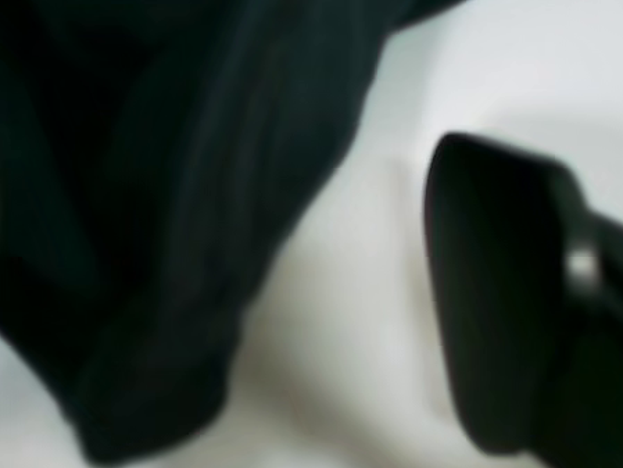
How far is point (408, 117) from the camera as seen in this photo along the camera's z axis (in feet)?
0.458

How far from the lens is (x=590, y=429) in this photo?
82 millimetres

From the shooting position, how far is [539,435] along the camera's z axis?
0.089 meters

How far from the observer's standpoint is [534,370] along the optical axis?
8.4 cm

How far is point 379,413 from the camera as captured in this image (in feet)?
0.481

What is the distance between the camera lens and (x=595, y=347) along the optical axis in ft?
0.259

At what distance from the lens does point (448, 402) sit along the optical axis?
0.140 metres

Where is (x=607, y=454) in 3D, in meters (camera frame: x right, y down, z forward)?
(0.028, 0.022, 0.080)

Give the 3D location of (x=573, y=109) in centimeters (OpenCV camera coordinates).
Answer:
(4.4, -2.2, 13.9)

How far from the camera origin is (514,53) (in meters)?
0.147

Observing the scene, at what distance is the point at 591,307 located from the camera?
7.8 cm
